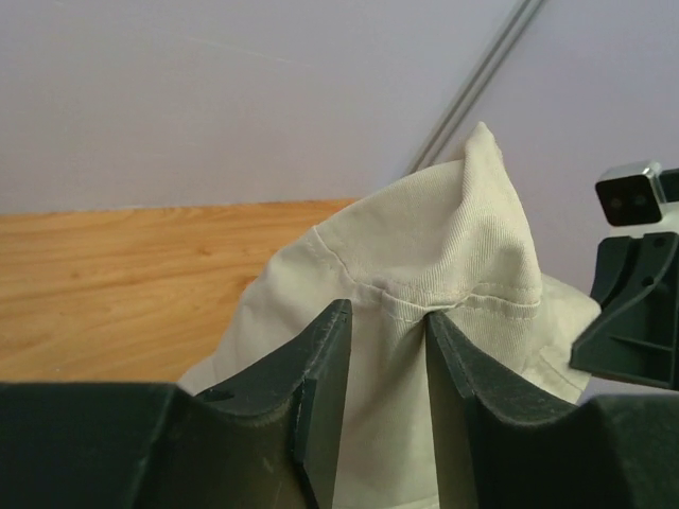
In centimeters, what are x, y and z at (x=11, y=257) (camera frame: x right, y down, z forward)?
(-32.6, 0.3, 49.2)

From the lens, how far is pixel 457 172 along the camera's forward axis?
0.16 metres

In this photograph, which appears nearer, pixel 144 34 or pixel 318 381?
pixel 318 381

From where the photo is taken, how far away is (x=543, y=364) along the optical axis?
234mm

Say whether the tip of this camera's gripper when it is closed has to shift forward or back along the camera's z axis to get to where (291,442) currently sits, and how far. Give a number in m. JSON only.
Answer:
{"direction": "back", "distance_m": 0.083}

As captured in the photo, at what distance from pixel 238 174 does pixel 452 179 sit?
55.1cm

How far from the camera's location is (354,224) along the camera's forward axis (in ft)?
0.58

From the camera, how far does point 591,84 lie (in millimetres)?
684

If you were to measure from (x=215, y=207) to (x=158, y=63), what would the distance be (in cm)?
23.6

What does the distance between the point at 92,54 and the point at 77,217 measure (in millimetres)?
197

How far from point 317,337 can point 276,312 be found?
0.07 metres

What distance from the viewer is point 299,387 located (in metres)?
0.08

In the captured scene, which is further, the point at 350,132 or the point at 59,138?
the point at 350,132

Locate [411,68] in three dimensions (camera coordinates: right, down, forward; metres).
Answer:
(0.114, -0.293, 0.713)

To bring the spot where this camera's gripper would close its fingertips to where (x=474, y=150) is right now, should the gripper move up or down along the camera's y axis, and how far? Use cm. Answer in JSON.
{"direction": "up", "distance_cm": 5.9}

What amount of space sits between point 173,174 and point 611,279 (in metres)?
0.52

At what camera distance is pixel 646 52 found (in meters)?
0.62

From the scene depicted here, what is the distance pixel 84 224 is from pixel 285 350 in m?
0.54

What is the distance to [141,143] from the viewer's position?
552 millimetres

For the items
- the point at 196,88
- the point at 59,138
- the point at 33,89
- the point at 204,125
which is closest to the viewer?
the point at 33,89

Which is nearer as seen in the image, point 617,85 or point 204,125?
point 204,125

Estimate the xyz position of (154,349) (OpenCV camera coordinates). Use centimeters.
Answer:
(-18.6, 9.7, 48.6)

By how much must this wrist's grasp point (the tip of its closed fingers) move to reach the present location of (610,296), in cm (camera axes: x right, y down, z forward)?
(15.8, 0.7, 12.8)

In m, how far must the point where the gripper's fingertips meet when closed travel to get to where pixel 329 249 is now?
0.04

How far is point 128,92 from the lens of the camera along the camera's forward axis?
0.50 metres

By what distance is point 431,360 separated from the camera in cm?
11.9

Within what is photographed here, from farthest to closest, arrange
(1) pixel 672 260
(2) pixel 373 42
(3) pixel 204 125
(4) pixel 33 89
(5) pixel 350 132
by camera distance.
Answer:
1. (5) pixel 350 132
2. (2) pixel 373 42
3. (3) pixel 204 125
4. (4) pixel 33 89
5. (1) pixel 672 260
